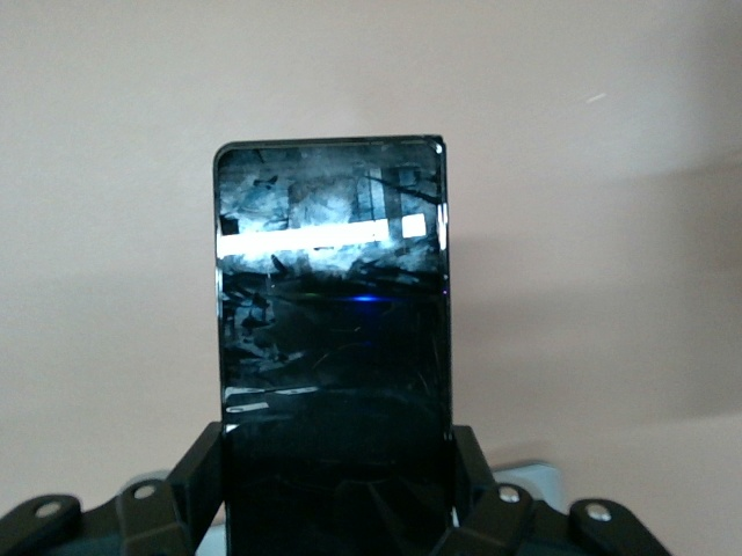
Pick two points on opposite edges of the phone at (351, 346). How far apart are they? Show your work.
Actual size ≈ 7.6 cm
Opposite edges: (221, 350), (449, 344)
Size in the image = √((449 - 221)² + (350 - 344)²) = 228 px
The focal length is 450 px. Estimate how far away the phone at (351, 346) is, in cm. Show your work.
Distance = focal length × actual size / size in the image = 450 × 7.6 / 228 = 15.0 cm
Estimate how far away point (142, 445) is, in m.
0.362
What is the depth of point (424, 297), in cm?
15.0
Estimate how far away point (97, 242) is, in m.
0.344
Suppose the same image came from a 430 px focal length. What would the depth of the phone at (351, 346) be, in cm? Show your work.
Distance = focal length × actual size / size in the image = 430 × 7.6 / 228 = 14.3 cm
